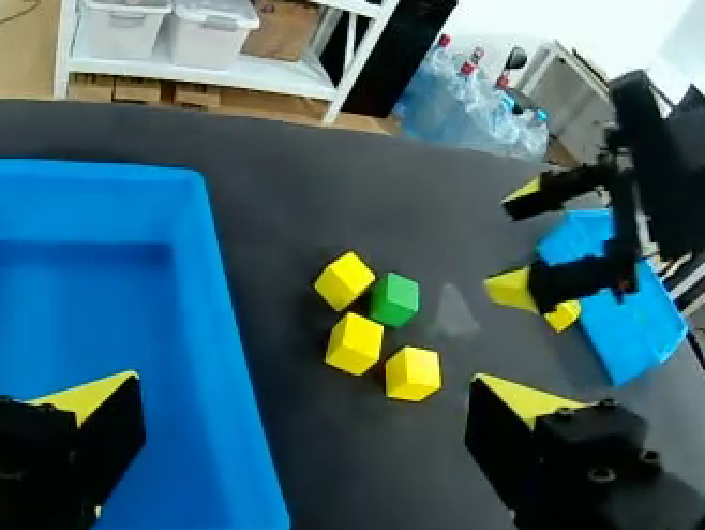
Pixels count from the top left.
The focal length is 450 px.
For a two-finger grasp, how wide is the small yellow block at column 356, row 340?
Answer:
3.8 cm
